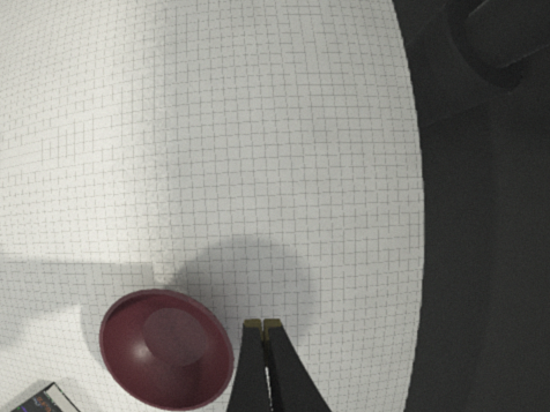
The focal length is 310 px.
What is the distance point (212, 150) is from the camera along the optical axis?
0.665 ft

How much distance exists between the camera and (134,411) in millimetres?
206

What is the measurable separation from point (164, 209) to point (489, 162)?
0.350m

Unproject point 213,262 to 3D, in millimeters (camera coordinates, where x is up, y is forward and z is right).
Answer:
(-38, 205, -42)

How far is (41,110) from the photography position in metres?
0.195

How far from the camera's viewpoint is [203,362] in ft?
0.656

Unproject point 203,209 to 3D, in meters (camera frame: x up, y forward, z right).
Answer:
(-0.002, 0.204, -0.047)

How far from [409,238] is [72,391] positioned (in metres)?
0.313

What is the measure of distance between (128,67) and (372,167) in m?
0.190

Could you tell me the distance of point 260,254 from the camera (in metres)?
0.206

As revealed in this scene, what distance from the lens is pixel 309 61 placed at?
204 mm

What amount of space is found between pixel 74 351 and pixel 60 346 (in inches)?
0.59

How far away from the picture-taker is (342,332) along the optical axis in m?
0.211

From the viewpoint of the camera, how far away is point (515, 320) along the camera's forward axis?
0.832 ft
